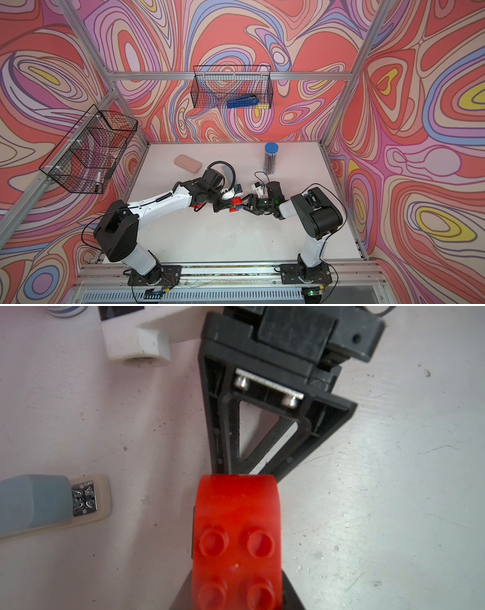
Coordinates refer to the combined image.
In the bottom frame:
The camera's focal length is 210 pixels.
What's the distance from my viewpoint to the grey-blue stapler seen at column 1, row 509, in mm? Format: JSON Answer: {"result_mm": 125}
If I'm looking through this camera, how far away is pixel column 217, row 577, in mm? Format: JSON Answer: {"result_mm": 68}
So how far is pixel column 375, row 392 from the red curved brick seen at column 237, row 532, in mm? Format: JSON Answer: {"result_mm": 204}
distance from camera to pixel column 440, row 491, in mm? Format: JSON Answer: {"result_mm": 189}
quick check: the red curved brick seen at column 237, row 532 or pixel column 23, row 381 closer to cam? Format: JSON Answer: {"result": "red curved brick seen at column 237, row 532"}
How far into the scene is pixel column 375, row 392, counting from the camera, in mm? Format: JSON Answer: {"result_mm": 205}
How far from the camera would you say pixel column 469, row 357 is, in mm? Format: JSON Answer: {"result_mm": 211}
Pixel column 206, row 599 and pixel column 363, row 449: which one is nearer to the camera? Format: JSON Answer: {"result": "pixel column 206, row 599"}
